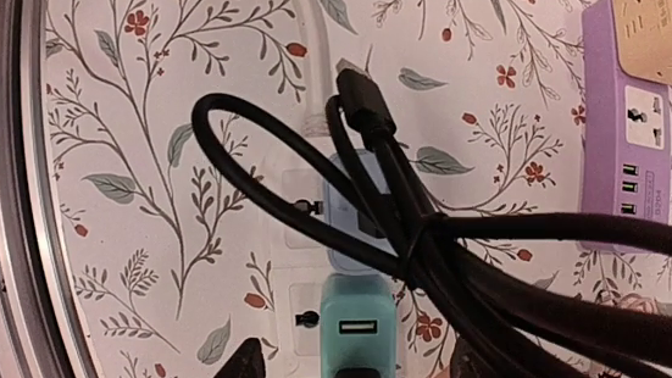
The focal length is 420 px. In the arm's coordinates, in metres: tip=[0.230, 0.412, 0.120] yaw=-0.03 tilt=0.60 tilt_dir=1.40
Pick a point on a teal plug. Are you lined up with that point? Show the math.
Teal plug: at (356, 305)
Going straight down, the gripper lands at: (346, 320)
Gap right in the image ≈ 0.004 m
Gap up in the image ≈ 0.004 m
Image right, in the arm's axes = (cos(yaw), sin(yaw)) = (cos(-0.03), sin(-0.03)) = (1.000, -0.030)
Image up, in the arm's axes = (-sin(yaw), cos(yaw)) = (0.030, 1.000)
Move = gap right × image right + gap up × image up = 0.004 × (1.000, -0.030) + 0.004 × (0.030, 1.000) = (0.004, 0.004) m
New position = tip + move = (0.230, 0.412) + (0.004, 0.004) = (0.234, 0.416) m
Length of the move = √(0.004² + 0.004²) = 0.006 m
Lined up (within 0.02 m)? 0.006 < 0.02, so yes
